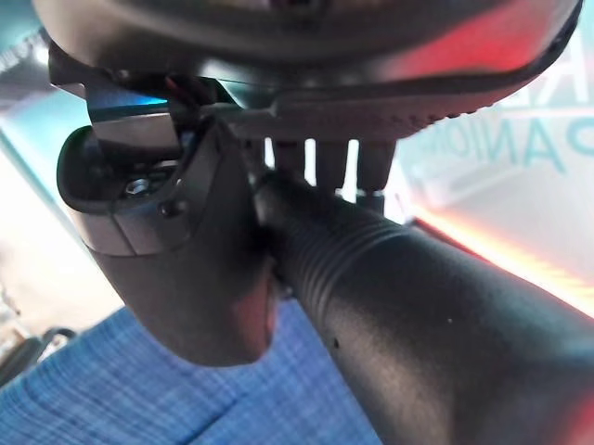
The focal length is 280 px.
Check: point column 153, row 307 nearer than 1 inch to camera? (Y/N) N
Please compute the straight-line distance between point column 197, row 210 and point column 199, row 134. My estimate is 0.7 inches.
Estimate how far from the lens point column 199, row 134 is. About 2.4 inches from the camera.
Checking: how far is point column 250, row 185 from point column 153, row 307? About 1.6 inches.
